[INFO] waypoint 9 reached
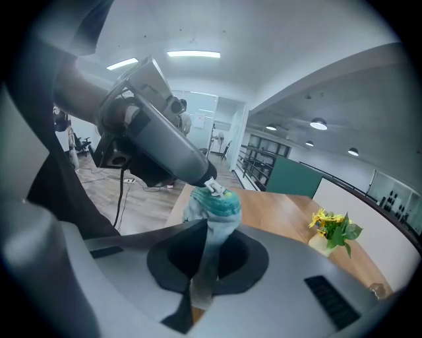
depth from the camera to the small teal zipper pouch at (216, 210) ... 9.0 cm
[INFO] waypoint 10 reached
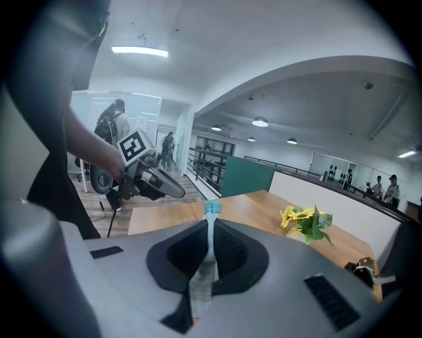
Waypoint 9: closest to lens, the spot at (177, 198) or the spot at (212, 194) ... The spot at (212, 194)
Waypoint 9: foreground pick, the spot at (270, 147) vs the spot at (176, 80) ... The spot at (176, 80)
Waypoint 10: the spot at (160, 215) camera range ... 38.0 cm
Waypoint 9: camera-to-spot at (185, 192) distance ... 47.4 cm
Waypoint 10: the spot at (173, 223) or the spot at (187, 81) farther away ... The spot at (187, 81)
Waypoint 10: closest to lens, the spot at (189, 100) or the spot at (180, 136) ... The spot at (189, 100)
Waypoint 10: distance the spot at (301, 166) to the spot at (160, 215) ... 591.8 cm
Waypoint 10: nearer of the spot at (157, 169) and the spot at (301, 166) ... The spot at (157, 169)
